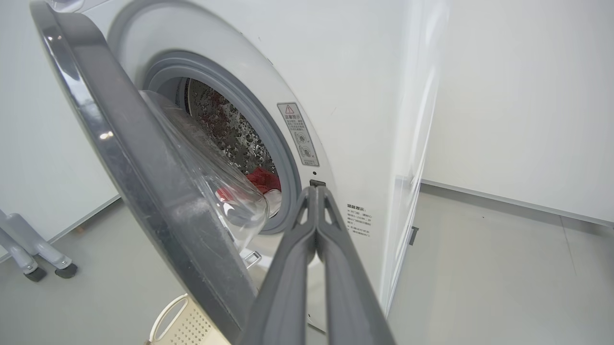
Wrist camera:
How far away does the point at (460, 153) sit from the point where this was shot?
697 millimeters.
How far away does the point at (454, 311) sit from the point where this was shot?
555 millimeters.
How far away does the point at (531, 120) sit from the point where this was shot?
555 millimeters.
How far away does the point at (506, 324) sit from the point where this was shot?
515 millimeters.
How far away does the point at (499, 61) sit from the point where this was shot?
531 millimeters.
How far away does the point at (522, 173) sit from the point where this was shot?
626 millimeters.
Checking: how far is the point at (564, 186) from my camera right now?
584 millimeters.
